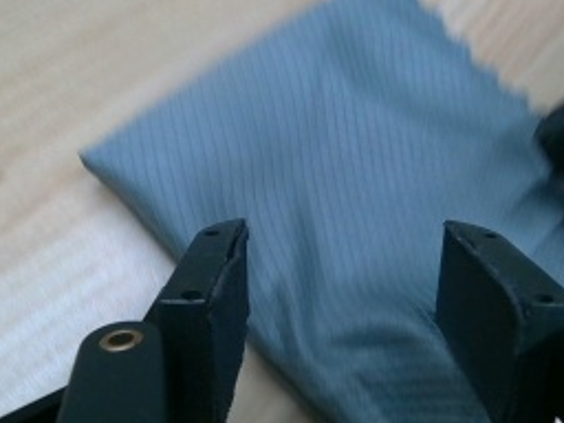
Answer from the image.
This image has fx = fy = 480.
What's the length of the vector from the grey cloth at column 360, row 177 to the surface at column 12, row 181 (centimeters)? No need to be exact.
Straight line: 10 centimetres.
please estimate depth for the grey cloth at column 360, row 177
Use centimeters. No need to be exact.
It's roughly 14 centimetres from the lens.
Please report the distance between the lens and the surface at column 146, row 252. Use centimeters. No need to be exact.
Roughly 13 centimetres from the viewpoint.
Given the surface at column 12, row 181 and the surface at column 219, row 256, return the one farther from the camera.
The more distant is the surface at column 12, row 181.
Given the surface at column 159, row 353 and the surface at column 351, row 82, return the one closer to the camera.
It looks like the surface at column 159, row 353 is nearer.
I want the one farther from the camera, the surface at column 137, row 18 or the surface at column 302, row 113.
The surface at column 137, row 18 sits farther back.
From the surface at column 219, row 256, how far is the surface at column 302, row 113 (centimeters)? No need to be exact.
Roughly 8 centimetres.
